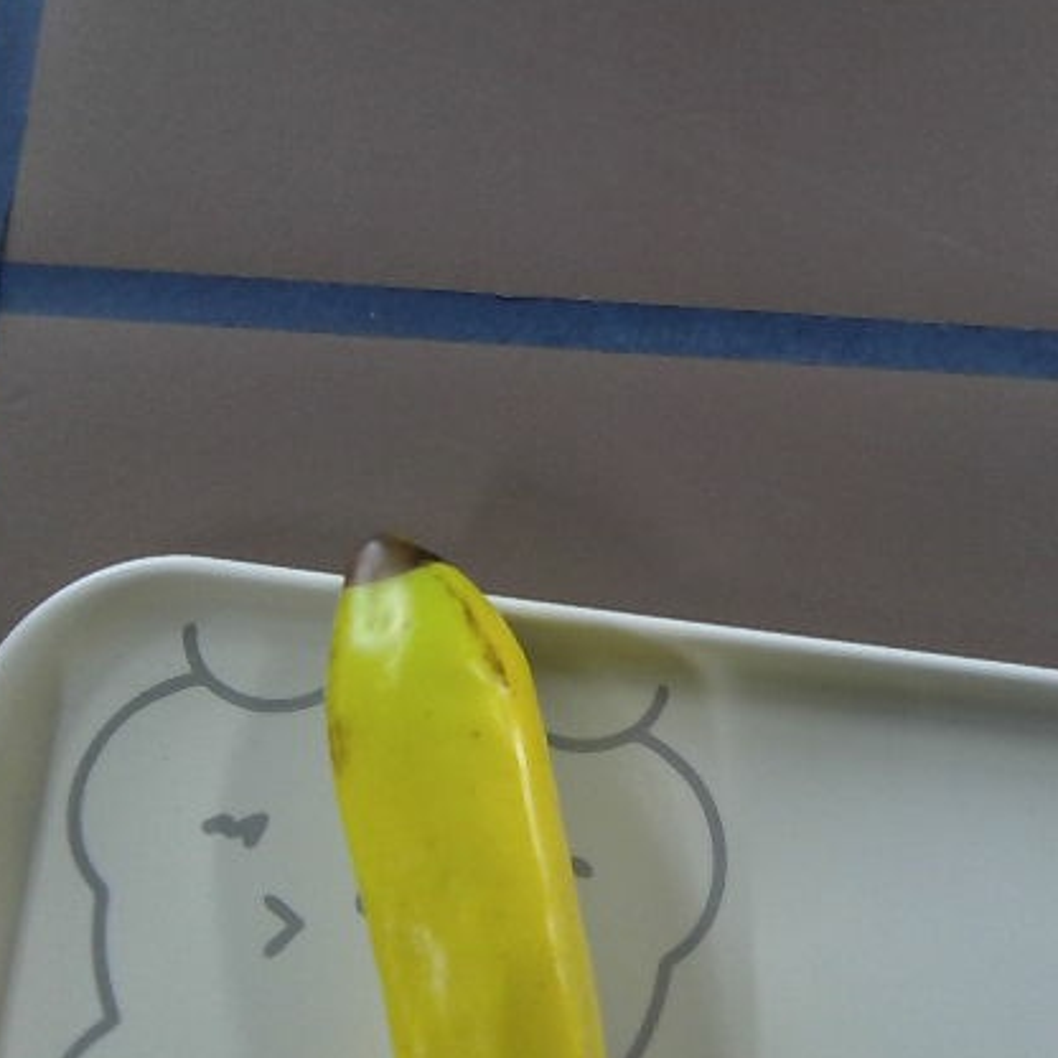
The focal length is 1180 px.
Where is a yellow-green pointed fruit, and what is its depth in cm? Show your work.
Location: (441, 764)
Edges: (351, 851), (557, 808)
Size in pixels = sqrt((557 - 351)^2 + (851 - 808)^2) = 210 px
Real size: about 3.1 cm
Depth = focal length * real size / size in pixels = 1180 * 3.1 / 210 = 17.4 cm
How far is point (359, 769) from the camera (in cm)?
17.4
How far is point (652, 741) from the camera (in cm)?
21.0
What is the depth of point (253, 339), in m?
0.22
